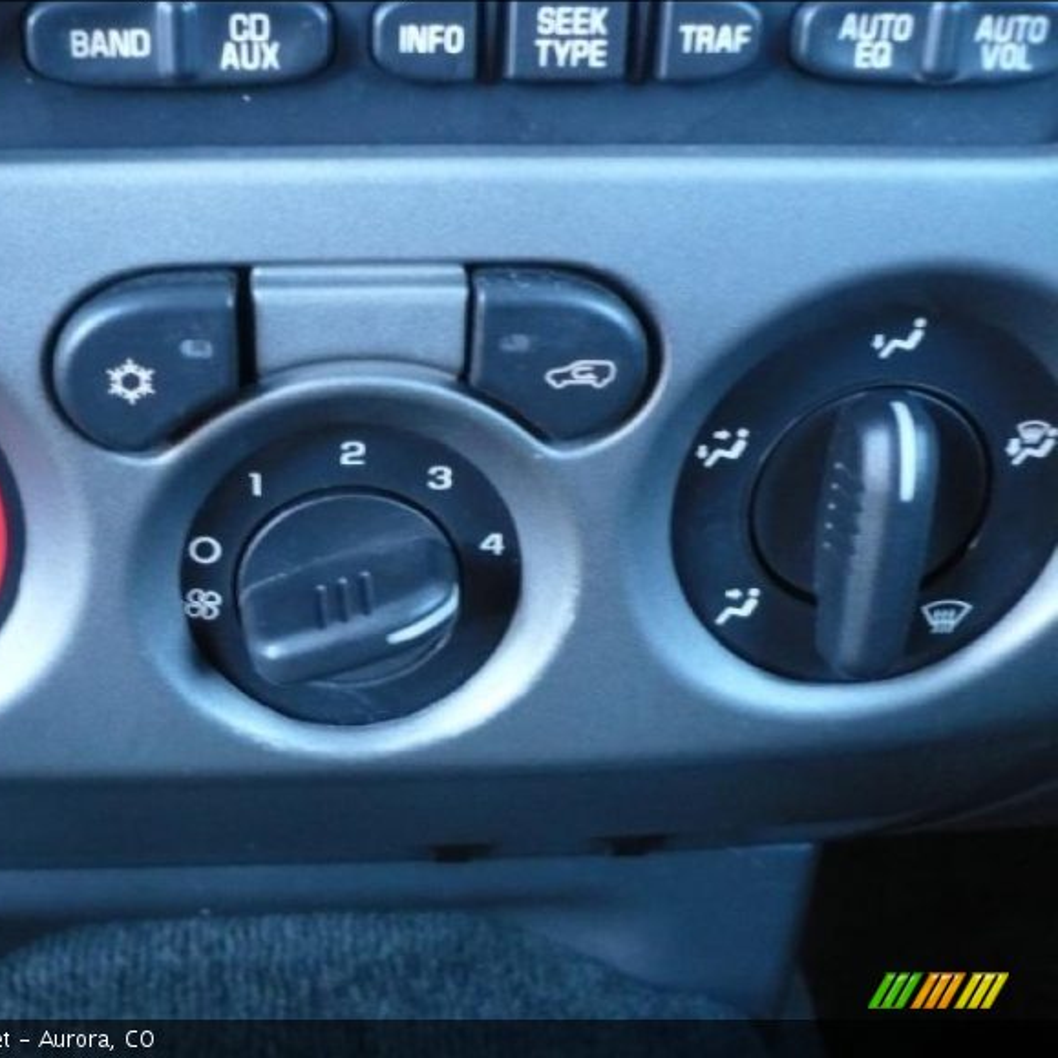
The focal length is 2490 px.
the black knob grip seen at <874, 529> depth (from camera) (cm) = 33
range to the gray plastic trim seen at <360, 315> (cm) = 32
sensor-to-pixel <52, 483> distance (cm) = 33
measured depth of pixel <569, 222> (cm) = 32
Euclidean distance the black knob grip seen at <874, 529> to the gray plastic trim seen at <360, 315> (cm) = 8
